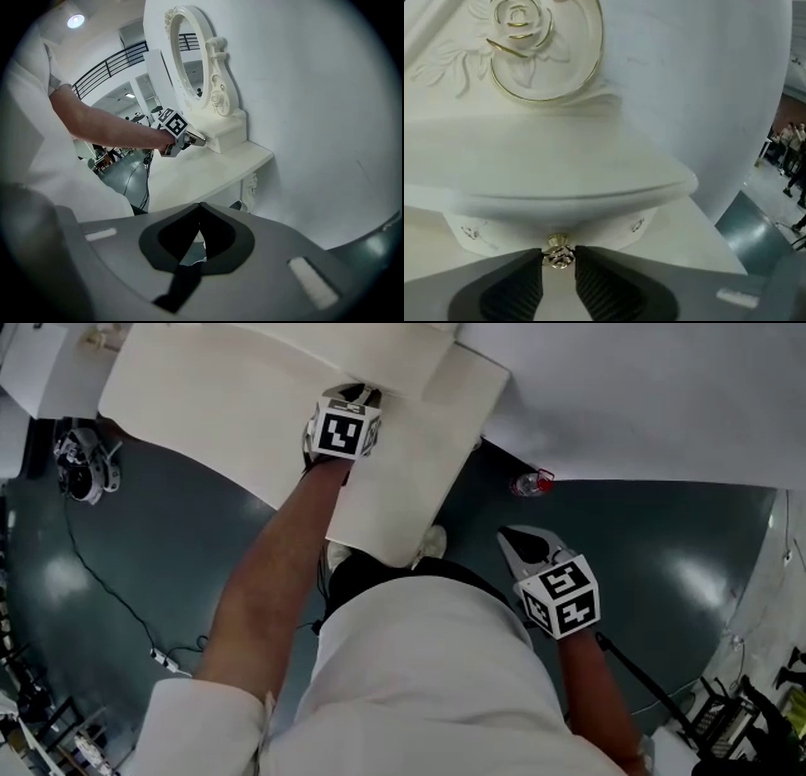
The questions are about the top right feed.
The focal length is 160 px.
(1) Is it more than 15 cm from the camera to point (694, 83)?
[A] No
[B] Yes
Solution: B
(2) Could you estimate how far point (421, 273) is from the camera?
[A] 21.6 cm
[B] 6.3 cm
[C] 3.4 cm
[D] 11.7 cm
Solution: B
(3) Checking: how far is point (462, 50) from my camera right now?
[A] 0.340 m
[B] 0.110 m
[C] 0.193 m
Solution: B
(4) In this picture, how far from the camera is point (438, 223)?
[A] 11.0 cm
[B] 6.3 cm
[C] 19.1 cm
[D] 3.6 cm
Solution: A
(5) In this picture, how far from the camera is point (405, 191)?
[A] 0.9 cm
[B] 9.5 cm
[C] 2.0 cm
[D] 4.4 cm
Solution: D
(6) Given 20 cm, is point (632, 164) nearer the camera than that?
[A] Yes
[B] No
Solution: A
